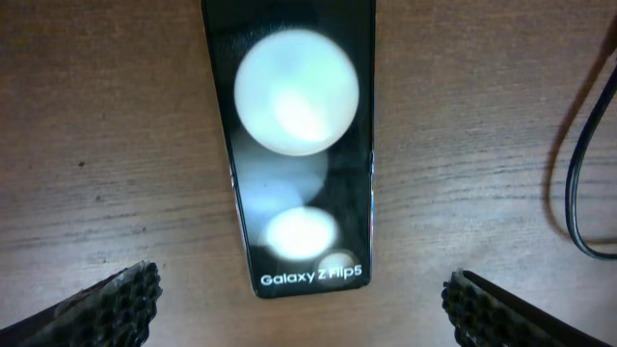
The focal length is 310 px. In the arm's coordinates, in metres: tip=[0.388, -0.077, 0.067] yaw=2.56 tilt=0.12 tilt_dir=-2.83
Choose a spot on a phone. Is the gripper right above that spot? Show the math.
Phone: pixel (292, 46)
Spot straight below the gripper: (297, 190)
Error right in the picture ≈ -0.001 m
Error up in the picture ≈ 0.069 m
Picture right, in the arm's axes = (cos(yaw), sin(yaw)) = (cos(2.56), sin(2.56)) = (-0.836, 0.549)
Picture up, in the arm's axes = (-sin(yaw), cos(yaw)) = (-0.549, -0.836)
Move = error right · picture right + error up · picture up = -0.001 · (-0.836, 0.549) + 0.069 · (-0.549, -0.836) = (-0.037, -0.058) m
Goal = tip + move = (0.388, -0.077) + (-0.037, -0.058) = (0.351, -0.135) m
Length of the move = √((-0.037)² + (-0.058)²) = 0.069 m
Lined up (within 0.02 m)? 0.069 ≥ 0.02, so no
